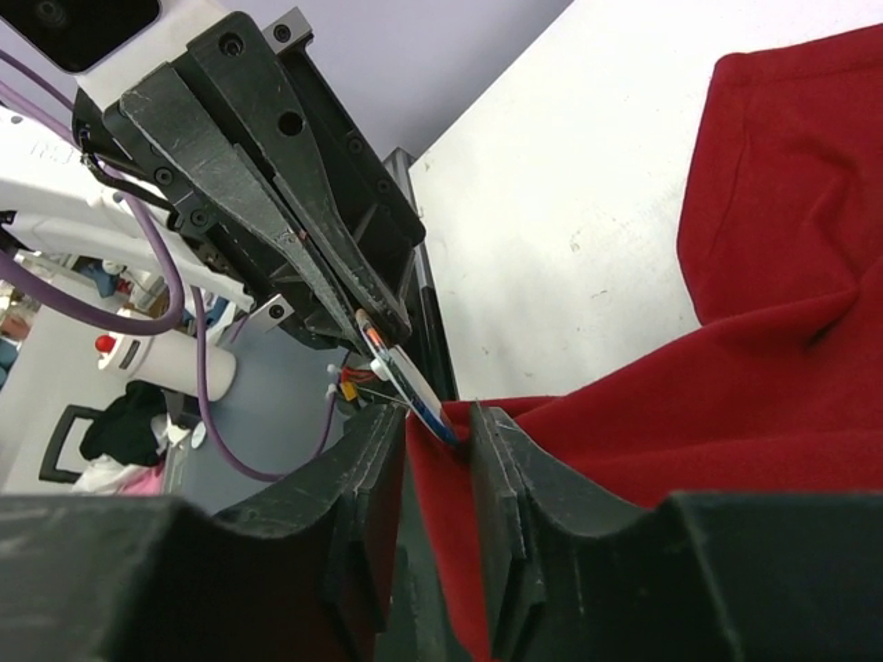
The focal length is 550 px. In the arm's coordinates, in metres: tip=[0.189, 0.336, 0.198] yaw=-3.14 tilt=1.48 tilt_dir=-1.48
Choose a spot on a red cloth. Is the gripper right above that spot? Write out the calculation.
Red cloth: at (765, 400)
Spot straight below the gripper: (427, 397)
Gap right in the image ≈ 0.050 m
Gap up in the image ≈ 0.041 m
Image right, in the arm's axes = (cos(yaw), sin(yaw)) = (cos(-3.14), sin(-3.14)) = (-1.000, -0.002)
Image up, in the arm's axes = (-sin(yaw), cos(yaw)) = (0.002, -1.000)
Move = gap right × image right + gap up × image up = 0.050 × (-1.000, -0.002) + 0.041 × (0.002, -1.000) = (-0.050, -0.041) m
Goal = tip + move = (0.189, 0.336) + (-0.050, -0.041) = (0.139, 0.295) m
Length of the move = √((-0.050)² + (-0.041)²) = 0.065 m
Lined up (within 0.02 m)? 0.065 ≥ 0.02, so no
